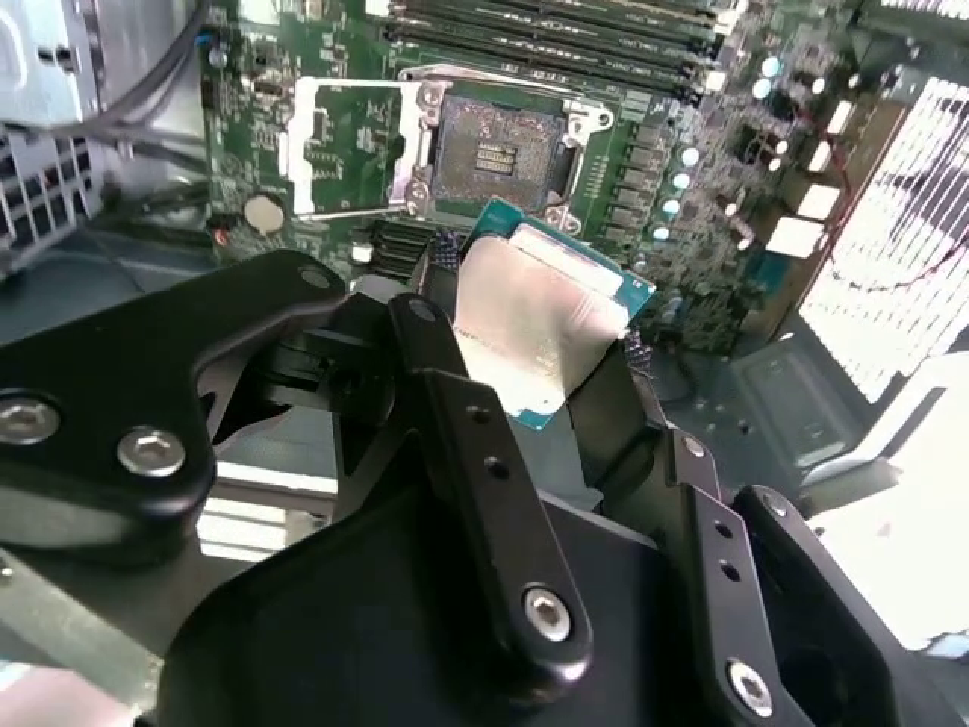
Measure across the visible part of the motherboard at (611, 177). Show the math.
Physical size ≈ 30.9 cm
Edges: (211, 177), (841, 177)
Size in the image = 841 - 211 = 630 px
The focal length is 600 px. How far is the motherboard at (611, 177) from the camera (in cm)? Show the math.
Depth = focal length * physical size / size in the image = 600 * 30.9 / 630 = 29.4 cm
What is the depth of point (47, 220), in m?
0.284
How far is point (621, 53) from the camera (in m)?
0.268
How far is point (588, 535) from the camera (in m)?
0.086
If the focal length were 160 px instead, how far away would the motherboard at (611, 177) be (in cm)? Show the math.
Depth = focal length * physical size / size in the image = 160 * 30.9 / 630 = 7.8 cm
